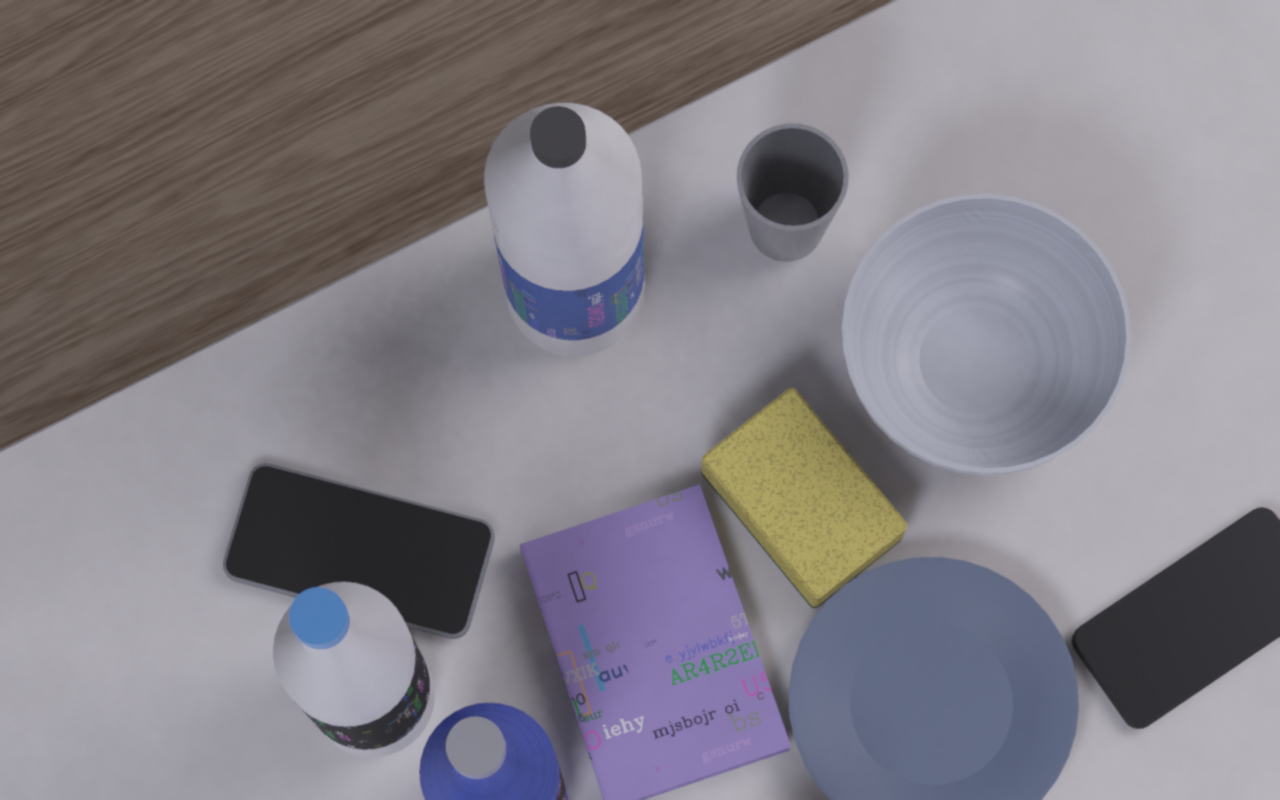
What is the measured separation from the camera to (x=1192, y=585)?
185.7 cm

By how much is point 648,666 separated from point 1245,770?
14.52 inches

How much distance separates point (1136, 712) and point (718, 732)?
25.5 centimetres

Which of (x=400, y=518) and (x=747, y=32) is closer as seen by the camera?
(x=400, y=518)

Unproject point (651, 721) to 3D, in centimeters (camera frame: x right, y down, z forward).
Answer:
(0.7, 19.5, 183.0)

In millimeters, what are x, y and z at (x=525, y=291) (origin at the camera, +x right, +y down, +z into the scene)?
(-68, -64, 1784)

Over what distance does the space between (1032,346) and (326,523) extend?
17.91 inches

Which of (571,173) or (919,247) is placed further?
(919,247)

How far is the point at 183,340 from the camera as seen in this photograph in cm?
277.7

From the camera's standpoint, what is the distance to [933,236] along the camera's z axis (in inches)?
73.90

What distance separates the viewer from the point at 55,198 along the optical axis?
2.81 metres

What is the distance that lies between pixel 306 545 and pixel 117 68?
1.09 meters

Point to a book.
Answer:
(654, 647)

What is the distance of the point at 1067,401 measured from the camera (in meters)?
1.87

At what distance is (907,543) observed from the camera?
6.144 ft

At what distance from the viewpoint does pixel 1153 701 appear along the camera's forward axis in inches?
72.45

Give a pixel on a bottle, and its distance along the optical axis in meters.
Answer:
(568, 227), 1.662 meters

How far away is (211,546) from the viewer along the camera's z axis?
187.6cm

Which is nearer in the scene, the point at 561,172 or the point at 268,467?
the point at 561,172
